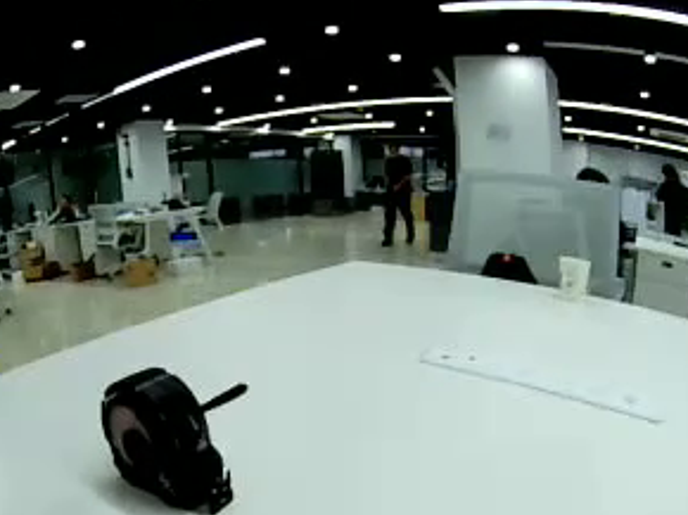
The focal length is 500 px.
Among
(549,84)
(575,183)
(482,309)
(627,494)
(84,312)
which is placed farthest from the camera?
(549,84)

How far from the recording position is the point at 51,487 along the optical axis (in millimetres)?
308

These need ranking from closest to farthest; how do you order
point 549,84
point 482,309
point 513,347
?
point 513,347
point 482,309
point 549,84

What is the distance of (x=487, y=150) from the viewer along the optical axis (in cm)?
594.2

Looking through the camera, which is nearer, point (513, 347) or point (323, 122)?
point (513, 347)

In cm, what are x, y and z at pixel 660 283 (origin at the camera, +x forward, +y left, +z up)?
(297.9, -218.4, -0.4)

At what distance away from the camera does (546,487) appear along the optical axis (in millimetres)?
335

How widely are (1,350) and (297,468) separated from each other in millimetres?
3340

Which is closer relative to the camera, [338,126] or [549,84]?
[549,84]

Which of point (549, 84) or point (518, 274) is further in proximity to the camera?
point (549, 84)

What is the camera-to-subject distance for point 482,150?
5969mm

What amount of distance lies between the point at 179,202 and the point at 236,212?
0.738m

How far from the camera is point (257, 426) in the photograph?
0.426m

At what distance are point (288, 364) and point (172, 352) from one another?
0.165 metres

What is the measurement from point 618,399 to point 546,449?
6.88 inches

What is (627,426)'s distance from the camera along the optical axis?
1.447 ft

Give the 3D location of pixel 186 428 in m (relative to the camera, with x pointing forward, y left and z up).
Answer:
(0.296, 0.101, -0.108)

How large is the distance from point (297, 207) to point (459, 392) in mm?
5694

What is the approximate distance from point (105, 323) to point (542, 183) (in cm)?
308.7

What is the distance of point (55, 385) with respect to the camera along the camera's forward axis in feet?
1.692

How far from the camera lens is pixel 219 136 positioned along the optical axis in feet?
19.854

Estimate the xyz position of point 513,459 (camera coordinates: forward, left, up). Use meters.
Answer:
(0.377, -0.147, -0.155)

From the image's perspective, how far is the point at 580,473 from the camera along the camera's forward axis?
0.355 m
